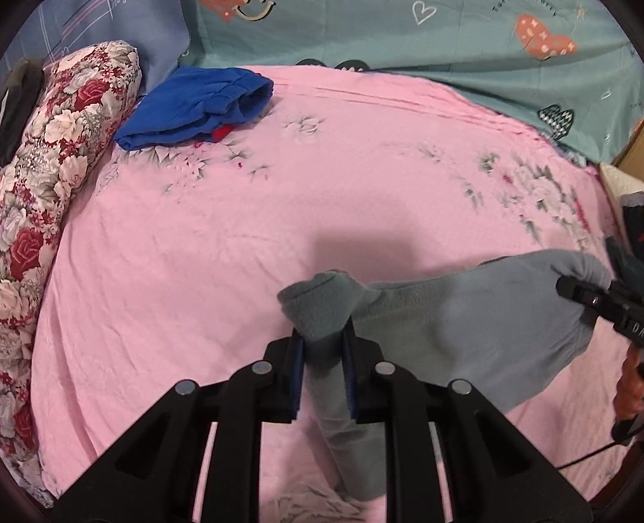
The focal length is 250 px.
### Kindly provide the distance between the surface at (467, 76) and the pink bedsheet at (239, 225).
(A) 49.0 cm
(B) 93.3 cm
(A) 49.0 cm

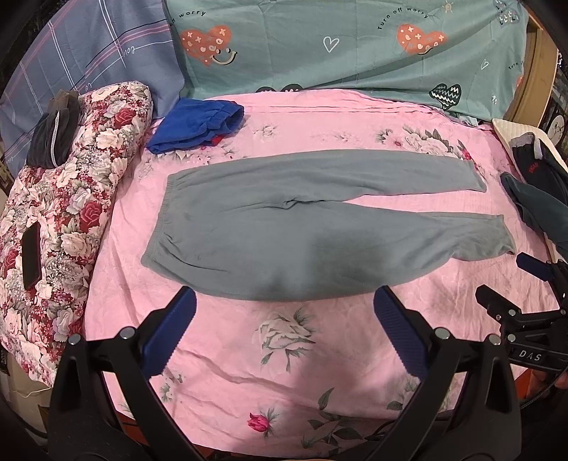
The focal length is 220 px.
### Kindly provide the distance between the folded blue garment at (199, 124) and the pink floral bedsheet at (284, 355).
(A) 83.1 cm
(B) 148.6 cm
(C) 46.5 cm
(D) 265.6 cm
(C) 46.5 cm

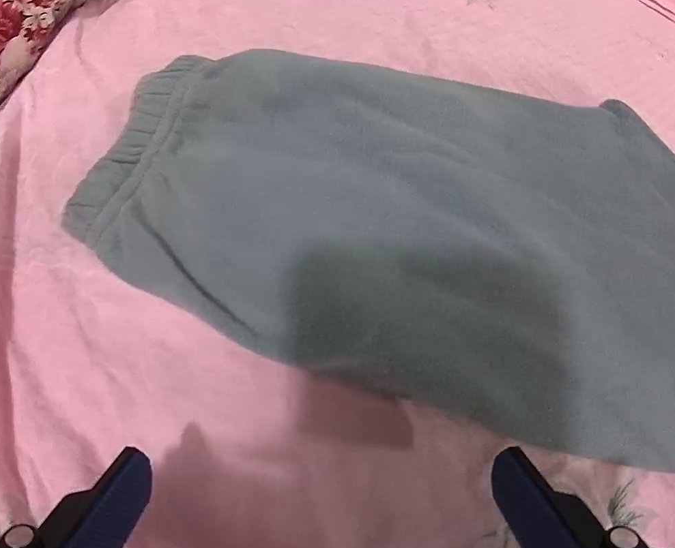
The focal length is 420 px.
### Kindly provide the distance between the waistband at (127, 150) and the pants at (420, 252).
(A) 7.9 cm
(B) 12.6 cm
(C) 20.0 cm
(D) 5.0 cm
(B) 12.6 cm

